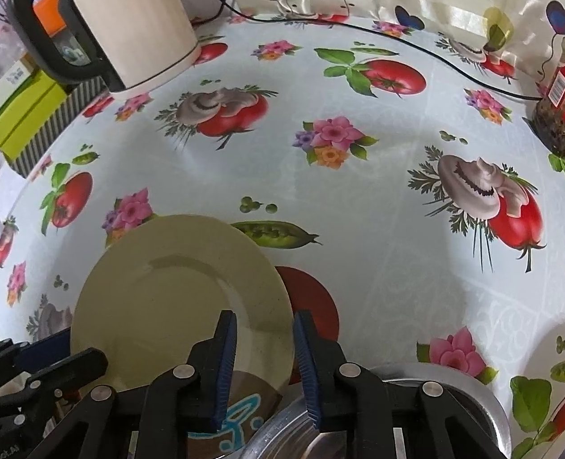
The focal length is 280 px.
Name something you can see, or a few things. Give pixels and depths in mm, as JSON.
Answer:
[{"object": "cream plate", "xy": [173, 301], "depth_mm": 144}, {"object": "table", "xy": [353, 220], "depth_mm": 163}, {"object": "steel bowl", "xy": [263, 439], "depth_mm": 84}, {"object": "patterned plate", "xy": [245, 413], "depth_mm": 107}]

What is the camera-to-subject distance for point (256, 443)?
3.28 inches

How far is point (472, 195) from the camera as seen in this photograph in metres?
0.158

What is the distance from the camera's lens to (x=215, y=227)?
0.151m

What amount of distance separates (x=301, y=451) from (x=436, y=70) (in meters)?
0.341

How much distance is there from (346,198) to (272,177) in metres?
0.052

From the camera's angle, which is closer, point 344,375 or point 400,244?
point 344,375

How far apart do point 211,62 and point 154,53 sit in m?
0.072

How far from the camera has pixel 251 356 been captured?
12.3cm

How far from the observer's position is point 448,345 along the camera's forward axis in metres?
0.121

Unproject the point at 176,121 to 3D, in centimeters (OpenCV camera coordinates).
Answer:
(-10.0, -10.5, 23.7)

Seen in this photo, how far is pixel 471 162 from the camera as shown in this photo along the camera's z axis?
0.560ft

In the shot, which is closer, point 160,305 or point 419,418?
point 419,418

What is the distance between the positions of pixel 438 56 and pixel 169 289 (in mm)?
361

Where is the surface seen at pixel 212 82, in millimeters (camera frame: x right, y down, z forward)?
(-72, -160, 261)

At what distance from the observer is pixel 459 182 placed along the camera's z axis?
164 mm

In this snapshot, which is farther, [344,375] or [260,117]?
[260,117]

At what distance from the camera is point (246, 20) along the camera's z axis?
345 mm
